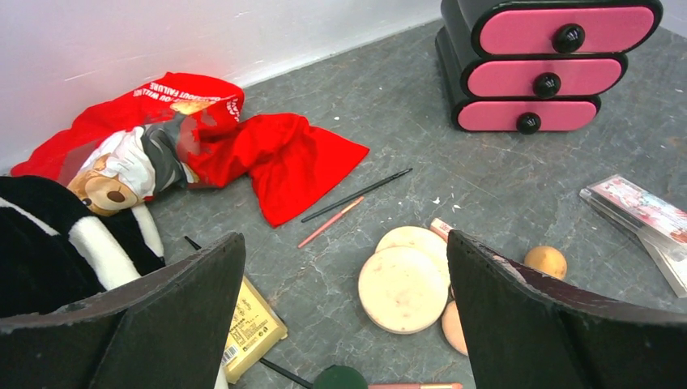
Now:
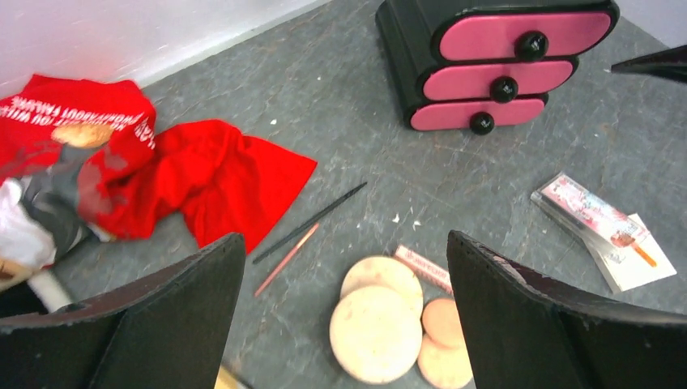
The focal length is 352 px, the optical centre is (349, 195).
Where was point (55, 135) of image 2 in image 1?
[172, 107]
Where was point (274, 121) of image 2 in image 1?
[337, 118]
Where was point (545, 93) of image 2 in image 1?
[596, 96]
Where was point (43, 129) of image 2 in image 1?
[165, 103]
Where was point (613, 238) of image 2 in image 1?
[674, 234]
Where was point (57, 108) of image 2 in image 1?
[177, 91]
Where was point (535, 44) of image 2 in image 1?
[571, 34]
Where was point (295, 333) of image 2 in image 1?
[328, 283]
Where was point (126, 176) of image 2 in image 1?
[215, 135]
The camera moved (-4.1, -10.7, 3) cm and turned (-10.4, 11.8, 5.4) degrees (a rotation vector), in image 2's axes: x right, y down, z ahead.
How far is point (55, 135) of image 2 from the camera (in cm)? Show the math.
In image 1: (172, 107)
Lens distortion: small
With the camera's turn undone = (172, 107) rotated by (10.4, -11.8, -5.4) degrees = (39, 41)
Parallax in y = 41 - 135 = -94 px
Pixels from centre = 41 - 195 = -154 px
Depth = (focal length * move down - pixels from centre * move ahead) / parallax = (352 * (-10.7) - (-154) * 3) / (-94) = (-3766.4 - (-462)) / (-94) = -3304.4 / (-94) = 35.2 cm
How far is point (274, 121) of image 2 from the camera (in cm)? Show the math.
In image 1: (337, 118)
Lens distortion: small
With the camera's turn undone = (337, 118) rotated by (10.4, -11.8, -5.4) degrees = (249, 49)
Parallax in y = 49 - 121 = -72 px
Pixels from centre = 49 - 195 = -146 px
Depth = (focal length * move down - pixels from centre * move ahead) / parallax = (352 * (-10.7) - (-146) * 3) / (-72) = (-3766.4 - (-438)) / (-72) = -3328.4 / (-72) = 46.2 cm
